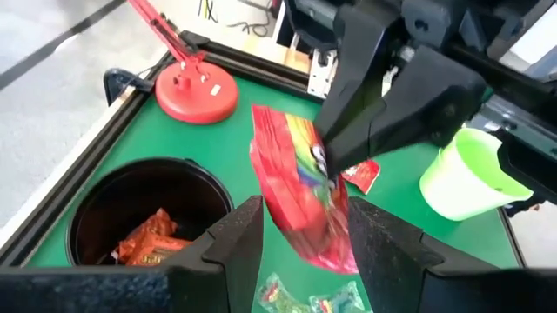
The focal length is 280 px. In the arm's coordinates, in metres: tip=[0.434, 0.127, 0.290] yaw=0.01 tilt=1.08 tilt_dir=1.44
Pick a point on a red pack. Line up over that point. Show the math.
Red pack: pixel (306, 196)
Where the gripper would land: (306, 208)
Offset right in the image: about -0.003 m
Offset up in the image: about 0.000 m
Image right, in the arm's axes = (cos(yaw), sin(yaw)) = (cos(0.01), sin(0.01)) = (1.000, 0.010)
Image up, in the arm's axes = (-sin(yaw), cos(yaw)) = (-0.010, 1.000)
Move = offset right * image right + offset up * image up = -0.003 * (1.000, 0.010) + 0.000 * (-0.010, 1.000) = (-0.003, 0.000) m
New position = tip + move = (0.434, 0.127) + (-0.003, 0.000) = (0.431, 0.127) m
Distance to move = sqrt((-0.003)^2 + 0.000^2) = 0.003 m
Lined up before the move (within 0.02 m)? 0.003 < 0.02, so yes
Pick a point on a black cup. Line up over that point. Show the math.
Black cup: pixel (169, 183)
Where the gripper would land: (306, 208)
Offset right in the image: about -0.096 m
Offset up in the image: about 0.140 m
Image right, in the arm's axes = (cos(yaw), sin(yaw)) = (cos(0.01), sin(0.01)) = (1.000, 0.010)
Image up, in the arm's axes = (-sin(yaw), cos(yaw)) = (-0.010, 1.000)
Move = offset right * image right + offset up * image up = -0.096 * (1.000, 0.010) + 0.140 * (-0.010, 1.000) = (-0.097, 0.139) m
New position = tip + move = (0.434, 0.127) + (-0.097, 0.139) = (0.337, 0.266) m
Distance to move = sqrt((-0.097)^2 + 0.139^2) = 0.169 m
Lined up before the move (within 0.02 m)? 0.169 >= 0.02, so no
